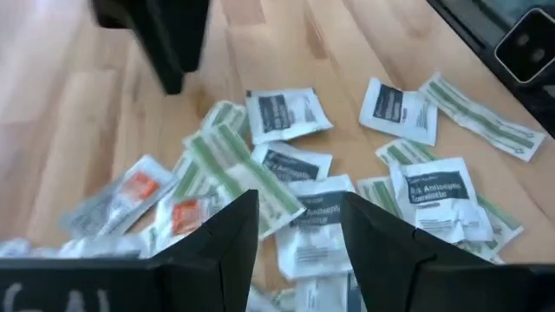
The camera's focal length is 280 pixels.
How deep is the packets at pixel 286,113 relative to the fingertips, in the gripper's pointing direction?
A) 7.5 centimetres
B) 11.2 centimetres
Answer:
B) 11.2 centimetres
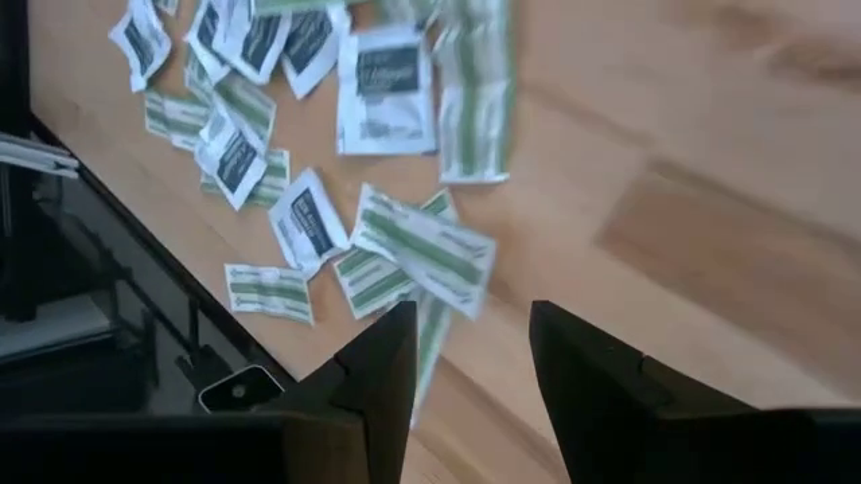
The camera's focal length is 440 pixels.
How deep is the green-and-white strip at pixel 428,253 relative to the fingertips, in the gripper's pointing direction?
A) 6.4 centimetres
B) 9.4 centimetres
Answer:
B) 9.4 centimetres
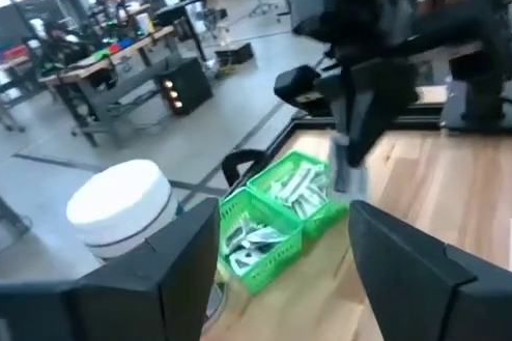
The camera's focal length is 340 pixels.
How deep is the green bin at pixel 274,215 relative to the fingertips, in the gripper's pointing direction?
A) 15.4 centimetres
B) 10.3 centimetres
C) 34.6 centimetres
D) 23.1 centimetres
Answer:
C) 34.6 centimetres
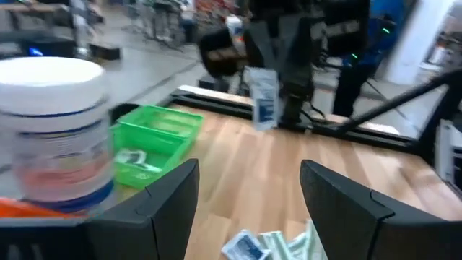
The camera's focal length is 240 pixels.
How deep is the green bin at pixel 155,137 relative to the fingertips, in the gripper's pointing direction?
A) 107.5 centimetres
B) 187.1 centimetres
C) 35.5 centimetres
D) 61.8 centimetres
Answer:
C) 35.5 centimetres
